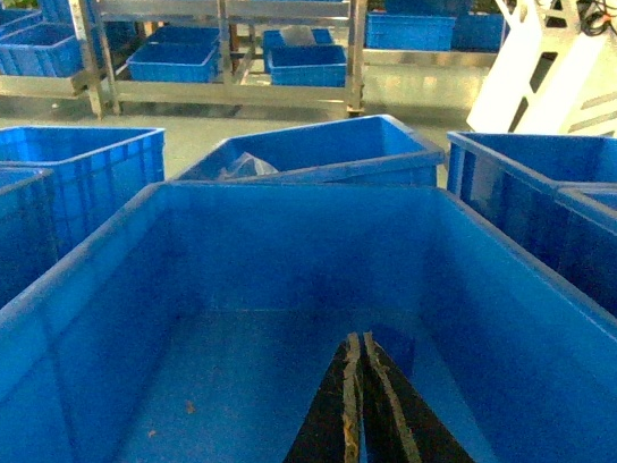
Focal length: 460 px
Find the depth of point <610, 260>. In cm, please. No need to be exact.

41

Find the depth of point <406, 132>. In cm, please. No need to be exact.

70

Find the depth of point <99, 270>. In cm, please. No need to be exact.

33

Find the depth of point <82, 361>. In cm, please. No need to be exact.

30

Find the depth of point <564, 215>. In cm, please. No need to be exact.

50

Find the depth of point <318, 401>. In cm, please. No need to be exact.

8

